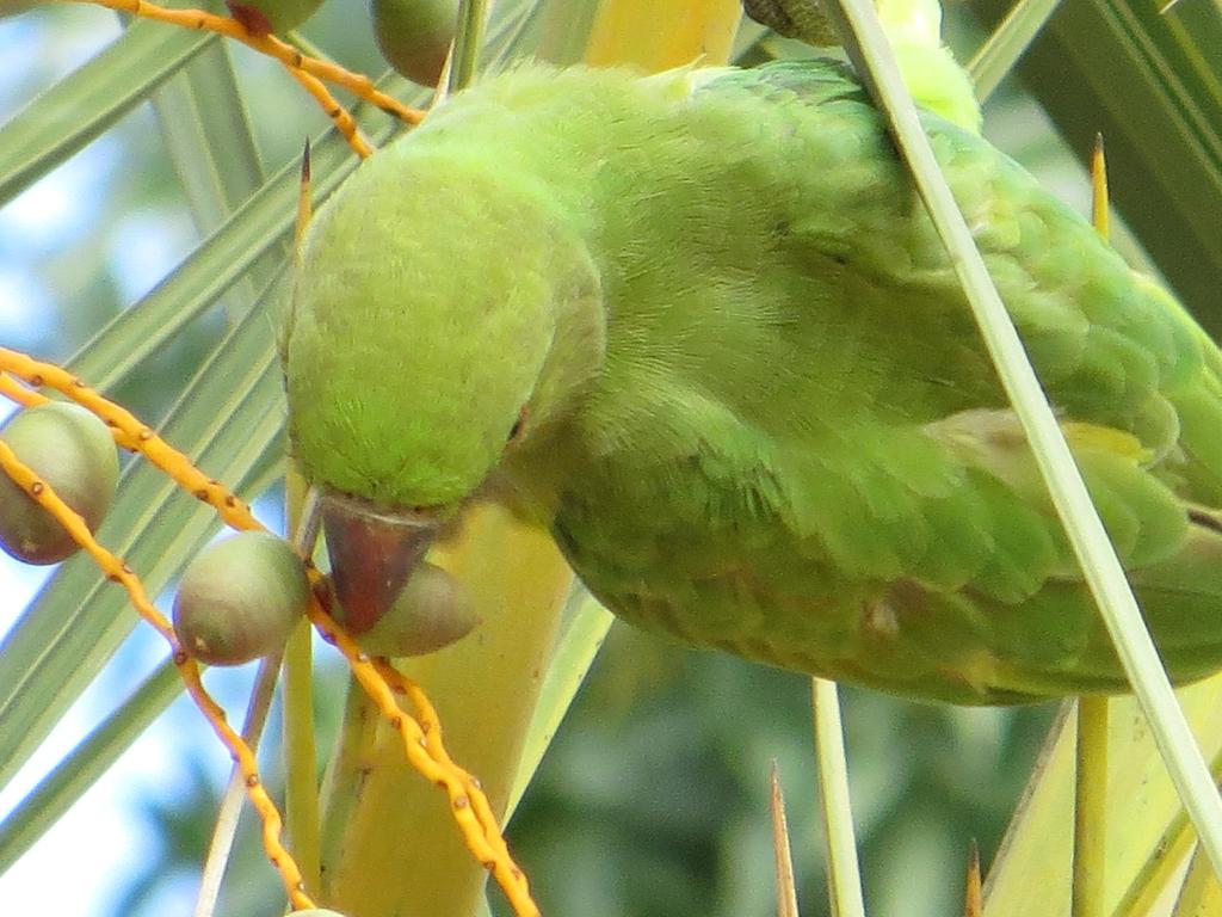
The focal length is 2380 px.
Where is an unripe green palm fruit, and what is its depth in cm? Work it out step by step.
Pixel: (240, 599)
Endpoints: (186, 650), (292, 549)
Apparent span = √((292 - 186)² + (650 - 549)²) = 146 px
Actual span ≈ 1.7 cm
Distance = focal length × actual span / apparent span = 2380 × 1.7 / 146 = 27.7 cm
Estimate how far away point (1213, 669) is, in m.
0.39
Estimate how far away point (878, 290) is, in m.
0.38
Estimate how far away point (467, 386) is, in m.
0.30
